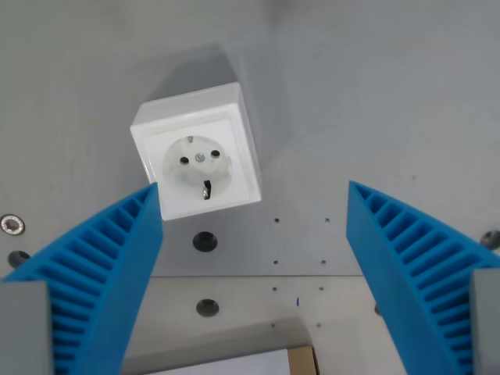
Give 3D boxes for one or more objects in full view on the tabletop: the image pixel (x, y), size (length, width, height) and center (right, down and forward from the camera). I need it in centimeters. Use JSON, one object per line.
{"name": "white power socket", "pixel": [198, 148], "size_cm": [6.3, 6.1, 5.0], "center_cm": [-2.9, -2.4, 28.7]}

